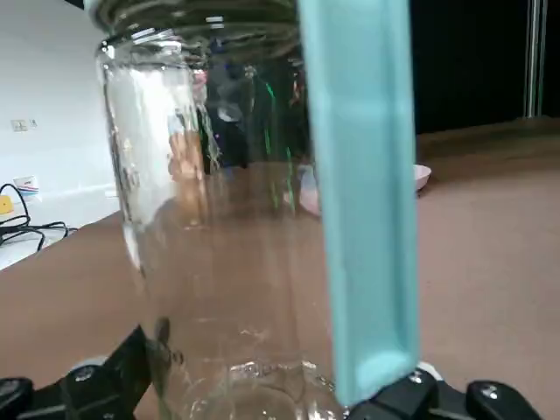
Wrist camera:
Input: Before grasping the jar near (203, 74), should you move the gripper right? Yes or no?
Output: no
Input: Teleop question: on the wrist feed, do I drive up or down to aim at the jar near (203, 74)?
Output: up
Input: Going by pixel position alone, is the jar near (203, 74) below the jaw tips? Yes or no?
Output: no
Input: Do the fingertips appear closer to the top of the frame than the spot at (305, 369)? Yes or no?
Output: yes
